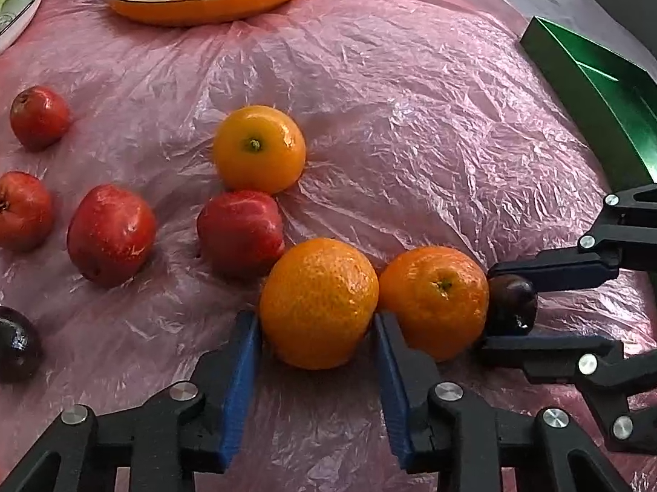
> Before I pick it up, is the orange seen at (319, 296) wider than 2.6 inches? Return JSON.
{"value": false}
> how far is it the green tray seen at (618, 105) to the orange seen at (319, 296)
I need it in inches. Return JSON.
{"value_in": 15}
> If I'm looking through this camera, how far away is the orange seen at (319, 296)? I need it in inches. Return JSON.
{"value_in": 4}
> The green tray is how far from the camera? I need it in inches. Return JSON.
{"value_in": 11}
